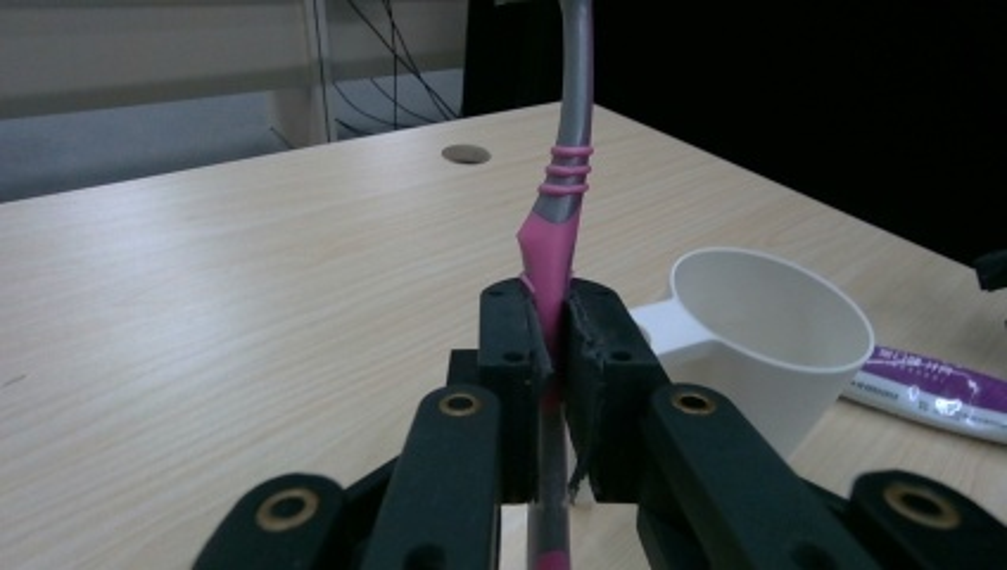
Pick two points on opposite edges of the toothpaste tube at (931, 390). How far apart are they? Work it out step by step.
Actual span: about 3.5 cm
Endpoints: (923, 420), (940, 361)
Apparent span = sqrt((940 - 923)^2 + (420 - 361)^2) = 61 px
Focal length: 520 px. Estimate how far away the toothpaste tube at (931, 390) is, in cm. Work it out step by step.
Distance from the camera = focal length * actual span / apparent span = 520 * 3.5 / 61 = 29.8 cm
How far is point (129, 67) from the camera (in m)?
1.263
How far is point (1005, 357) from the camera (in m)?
0.345
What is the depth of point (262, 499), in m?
0.057
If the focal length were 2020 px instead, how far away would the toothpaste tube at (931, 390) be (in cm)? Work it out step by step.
Distance from the camera = focal length * actual span / apparent span = 2020 * 3.5 / 61 = 115.9 cm
